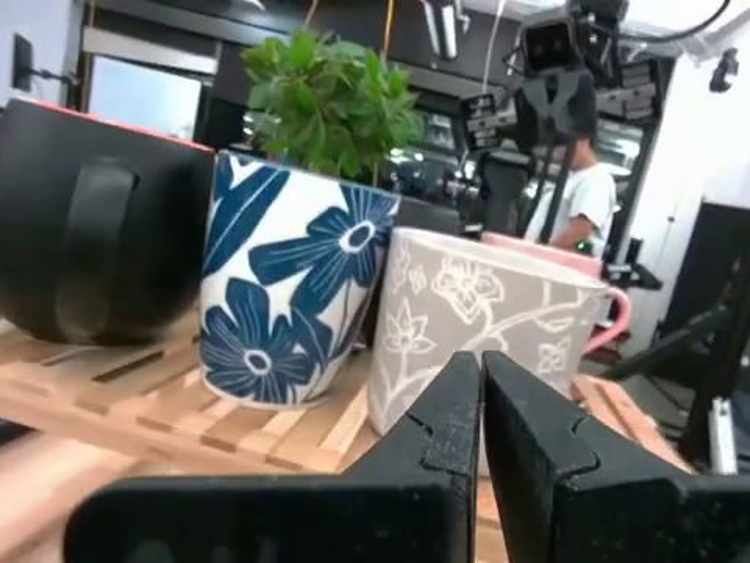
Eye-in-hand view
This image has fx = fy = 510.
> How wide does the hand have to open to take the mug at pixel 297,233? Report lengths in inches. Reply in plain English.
3.0 inches, roughly.
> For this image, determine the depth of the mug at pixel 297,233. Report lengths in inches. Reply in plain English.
The camera is 8.3 inches from the mug at pixel 297,233.
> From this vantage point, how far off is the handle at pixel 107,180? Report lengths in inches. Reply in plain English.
The depth is 8.2 inches.
